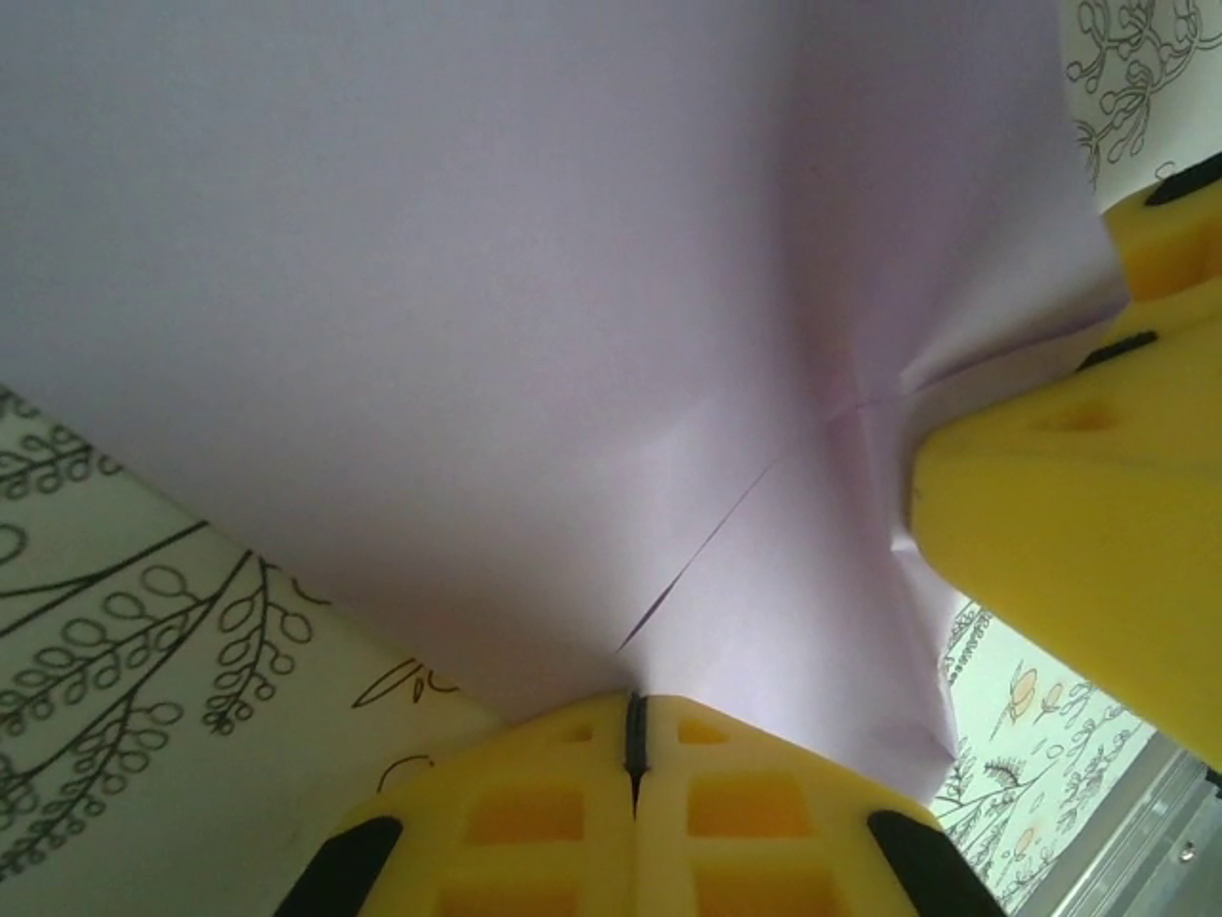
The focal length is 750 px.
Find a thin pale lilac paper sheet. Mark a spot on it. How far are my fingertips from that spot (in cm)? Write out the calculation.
Where the fingertips would meet: at (631, 732), depth: about 9.4 cm
Thin pale lilac paper sheet: at (464, 300), depth: about 6.3 cm
Forward = object depth - fingertip depth = 6.3 - 9.4 = -3.1 cm
Right of the fingertips: about -1.5 cm
Down from the fingertips: about -4.8 cm
Distance = sqrt(forward^2 + right^2 + down^2) = sqrt((-3.1)^2 + (-1.5)^2 + (-4.8)^2) = 5.9 cm
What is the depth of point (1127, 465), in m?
0.054
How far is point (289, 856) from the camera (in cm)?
7.3
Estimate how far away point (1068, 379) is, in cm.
6.5
